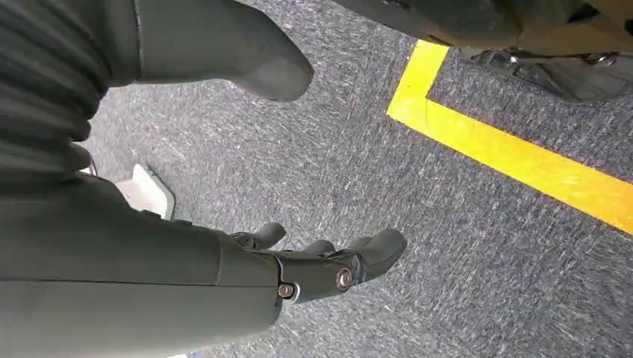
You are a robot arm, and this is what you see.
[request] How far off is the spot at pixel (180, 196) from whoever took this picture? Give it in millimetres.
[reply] The camera is 1128mm from the spot at pixel (180, 196).
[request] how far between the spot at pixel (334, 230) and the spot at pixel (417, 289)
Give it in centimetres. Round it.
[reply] 22cm
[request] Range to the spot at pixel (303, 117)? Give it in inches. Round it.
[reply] Somewhere near 30in.
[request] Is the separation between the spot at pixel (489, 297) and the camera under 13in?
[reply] No.
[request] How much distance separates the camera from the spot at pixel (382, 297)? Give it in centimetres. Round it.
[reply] I'd estimate 72cm.
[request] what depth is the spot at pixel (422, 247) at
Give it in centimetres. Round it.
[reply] 64cm.
